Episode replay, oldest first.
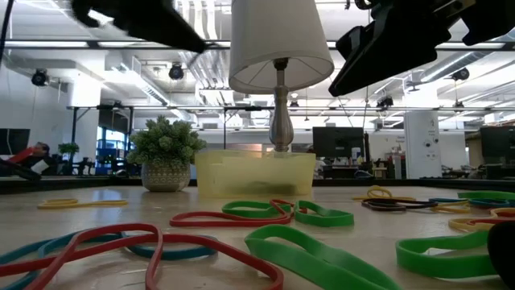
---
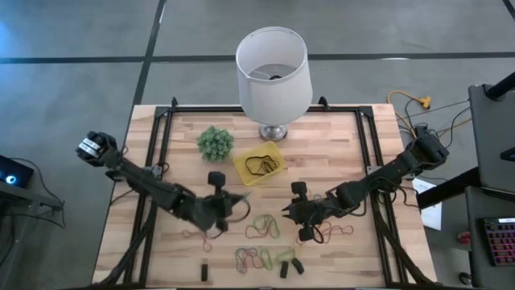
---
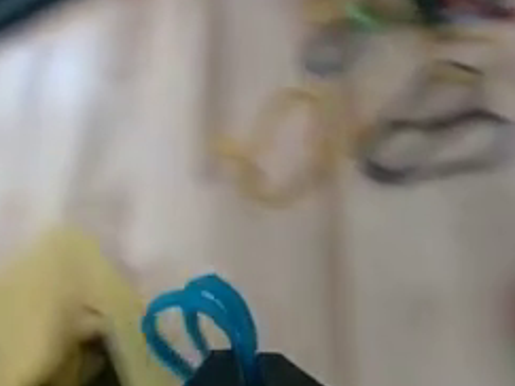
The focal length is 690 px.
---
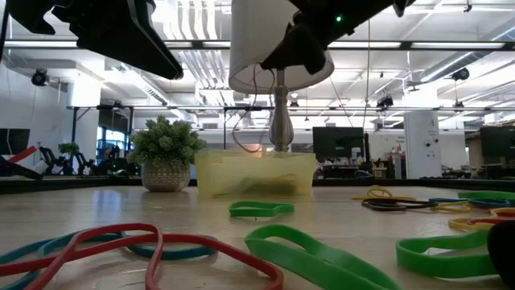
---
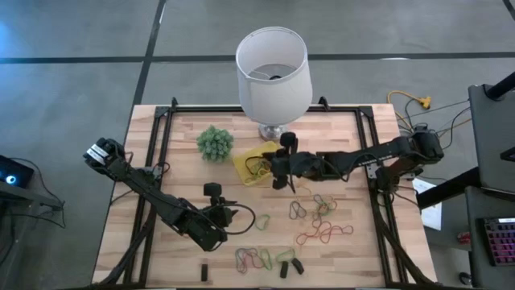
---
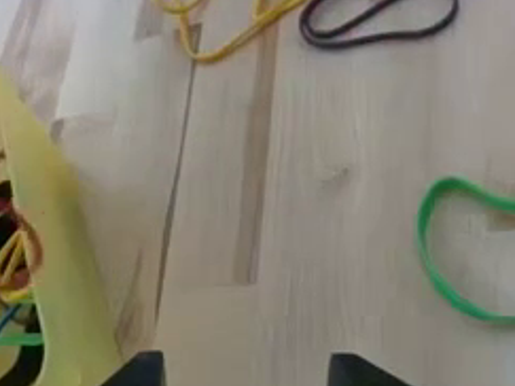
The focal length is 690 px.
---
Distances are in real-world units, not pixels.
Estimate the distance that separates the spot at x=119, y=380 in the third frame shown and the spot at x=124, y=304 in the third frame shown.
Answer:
4.4 cm
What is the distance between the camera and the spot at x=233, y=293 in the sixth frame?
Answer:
27.6 cm
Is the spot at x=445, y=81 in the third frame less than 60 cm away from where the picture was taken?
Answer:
Yes
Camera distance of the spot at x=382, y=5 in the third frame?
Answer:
41.9 cm
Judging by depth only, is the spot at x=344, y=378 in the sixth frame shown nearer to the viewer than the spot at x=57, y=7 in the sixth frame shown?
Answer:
Yes
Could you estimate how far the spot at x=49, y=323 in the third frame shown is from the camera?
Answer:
36.1 cm
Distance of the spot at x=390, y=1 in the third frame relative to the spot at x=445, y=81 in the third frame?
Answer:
7.8 cm
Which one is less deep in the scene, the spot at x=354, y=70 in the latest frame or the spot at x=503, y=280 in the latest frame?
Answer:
The spot at x=503, y=280 in the latest frame
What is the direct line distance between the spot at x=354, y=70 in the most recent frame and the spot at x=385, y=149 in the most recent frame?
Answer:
4.6 cm
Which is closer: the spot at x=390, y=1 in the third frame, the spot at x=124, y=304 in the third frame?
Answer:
The spot at x=124, y=304 in the third frame
